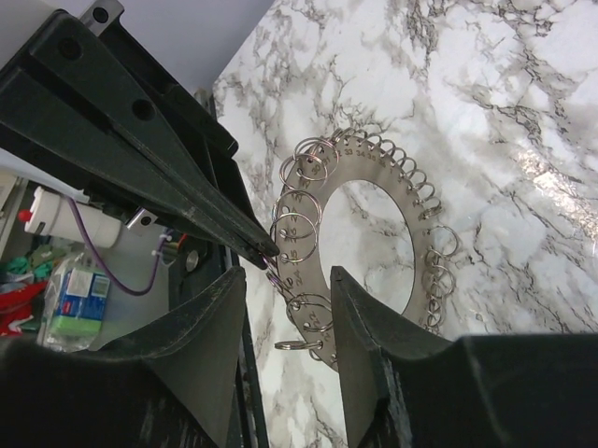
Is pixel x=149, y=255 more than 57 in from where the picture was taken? No
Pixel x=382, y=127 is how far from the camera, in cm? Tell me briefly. From the lens, pixel x=382, y=127 is about 33.5 cm away.
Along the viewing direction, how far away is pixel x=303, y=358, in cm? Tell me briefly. The estimated depth of pixel x=303, y=358 from the camera is 32.1 cm.
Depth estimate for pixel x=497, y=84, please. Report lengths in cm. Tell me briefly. From where the picture was taken, pixel x=497, y=84 is about 26.5 cm away.
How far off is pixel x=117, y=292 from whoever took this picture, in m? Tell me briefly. In camera coordinates, pixel x=117, y=292 has a depth of 0.706 m.
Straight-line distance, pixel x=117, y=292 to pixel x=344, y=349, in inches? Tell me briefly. The distance from pixel x=117, y=292 to pixel x=344, y=349 is 28.1 in.
